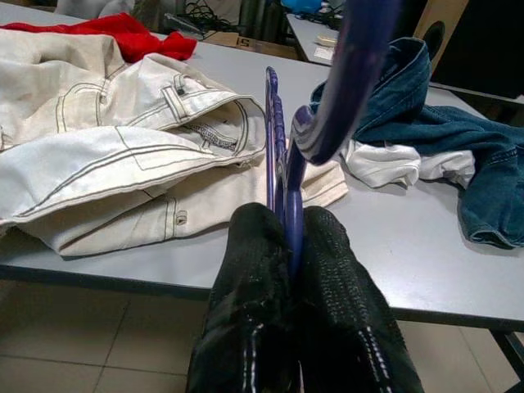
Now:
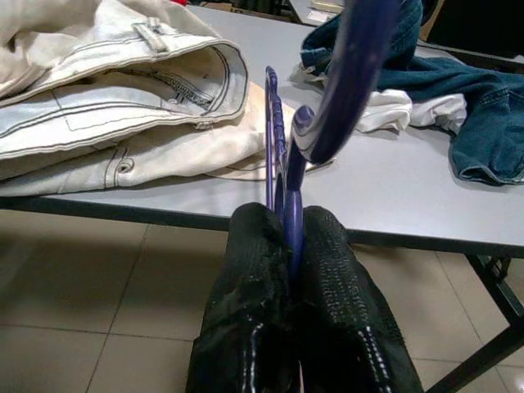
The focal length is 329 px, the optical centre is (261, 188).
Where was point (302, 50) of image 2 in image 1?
[311, 102]
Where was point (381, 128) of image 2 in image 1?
[390, 182]
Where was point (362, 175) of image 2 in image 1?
[372, 238]
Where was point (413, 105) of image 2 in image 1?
[422, 159]
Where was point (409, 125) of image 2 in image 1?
[418, 179]
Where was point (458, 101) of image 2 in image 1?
[466, 157]
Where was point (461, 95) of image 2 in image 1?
[469, 152]
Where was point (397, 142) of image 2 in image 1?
[406, 197]
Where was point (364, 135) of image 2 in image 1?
[373, 190]
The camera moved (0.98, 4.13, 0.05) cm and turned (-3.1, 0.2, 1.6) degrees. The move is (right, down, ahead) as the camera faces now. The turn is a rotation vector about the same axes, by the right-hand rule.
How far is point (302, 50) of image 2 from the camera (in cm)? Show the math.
Same point in image 1: (311, 102)
Lens distortion: small
With the camera's turn undone = (311, 102) rotated by (3.1, -0.2, -1.6) degrees = (308, 81)
Parallax in y = 81 − 50 = 31 px
Pixels from centre = 81 − 188 = -107 px
Depth = (focal length × move down − pixels from centre × move ahead) ÷ parallax = (329 × 4.13 − (-107) × 0.05) ÷ 31 = (1358.77 − (-5.35)) ÷ 31 = 1364.12 ÷ 31 = 44.0 cm
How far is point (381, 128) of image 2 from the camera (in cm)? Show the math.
Same point in image 1: (390, 182)
Lens distortion: small
With the camera's turn undone = (390, 182) rotated by (3.1, -0.2, -1.6) degrees = (389, 161)
Parallax in y = 161 − 128 = 33 px
Pixels from centre = 161 − 188 = -27 px
Depth = (focal length × move down − pixels from centre × move ahead) ÷ parallax = (329 × 4.13 − (-27) × 0.05) ÷ 33 = (1358.77 − (-1.35)) ÷ 33 = 1360.12 ÷ 33 = 41.2 cm
